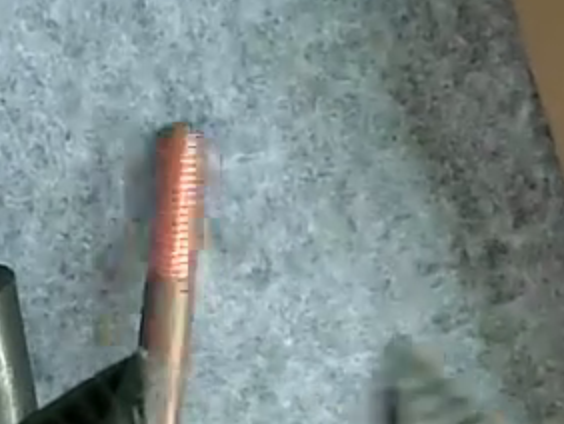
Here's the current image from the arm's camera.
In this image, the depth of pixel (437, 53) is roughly 17.9 cm.
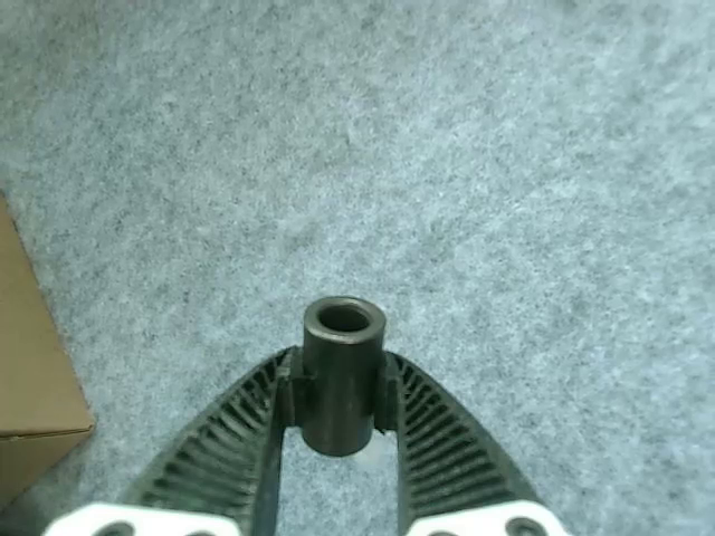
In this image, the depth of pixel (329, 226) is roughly 19.0 cm.
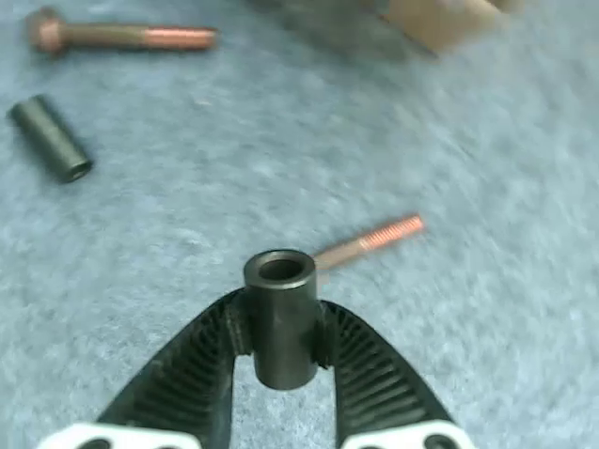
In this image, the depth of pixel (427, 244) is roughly 19.5 cm.
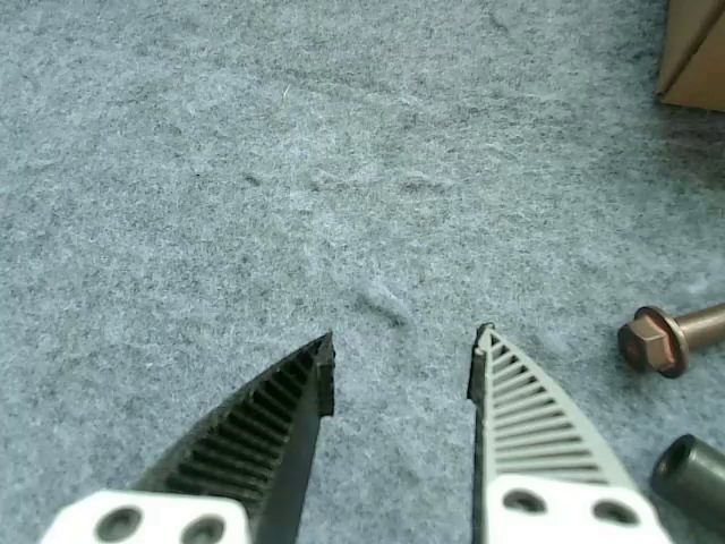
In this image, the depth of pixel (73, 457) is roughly 16.3 cm.
